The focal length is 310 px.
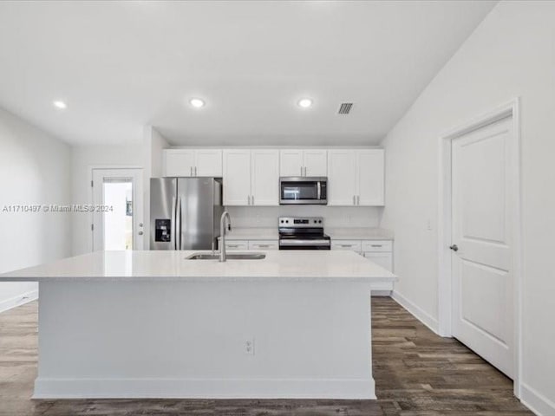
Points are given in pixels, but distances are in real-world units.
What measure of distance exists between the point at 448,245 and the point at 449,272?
27 centimetres

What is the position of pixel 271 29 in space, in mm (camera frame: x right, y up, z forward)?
(-49, 1538, 2648)

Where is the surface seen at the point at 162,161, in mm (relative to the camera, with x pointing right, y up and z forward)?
(-1687, 681, 4504)

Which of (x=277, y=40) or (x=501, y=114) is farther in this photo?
(x=277, y=40)

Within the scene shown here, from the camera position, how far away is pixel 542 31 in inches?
74.7

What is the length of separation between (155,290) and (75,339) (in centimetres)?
63

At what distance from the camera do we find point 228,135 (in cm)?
455

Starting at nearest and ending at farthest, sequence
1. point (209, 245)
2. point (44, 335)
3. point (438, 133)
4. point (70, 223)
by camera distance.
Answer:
1. point (44, 335)
2. point (438, 133)
3. point (209, 245)
4. point (70, 223)

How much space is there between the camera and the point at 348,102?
3.73 meters

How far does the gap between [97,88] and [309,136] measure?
109 inches

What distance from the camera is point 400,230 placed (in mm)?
4082

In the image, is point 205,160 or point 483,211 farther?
point 205,160

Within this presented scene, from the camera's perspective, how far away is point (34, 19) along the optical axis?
2514mm

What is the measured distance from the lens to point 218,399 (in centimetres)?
203

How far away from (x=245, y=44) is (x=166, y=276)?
2180 millimetres

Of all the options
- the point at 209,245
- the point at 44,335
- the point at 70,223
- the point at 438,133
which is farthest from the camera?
the point at 70,223

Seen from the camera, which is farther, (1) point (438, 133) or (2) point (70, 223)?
(2) point (70, 223)

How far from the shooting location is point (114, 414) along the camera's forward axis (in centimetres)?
189

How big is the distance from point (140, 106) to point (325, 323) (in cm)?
331

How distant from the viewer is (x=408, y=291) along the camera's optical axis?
380 cm

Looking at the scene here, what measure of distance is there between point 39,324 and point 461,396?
2902 mm

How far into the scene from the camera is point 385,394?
2.08 meters

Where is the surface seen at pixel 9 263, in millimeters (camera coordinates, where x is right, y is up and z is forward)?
(-3375, -706, 3871)
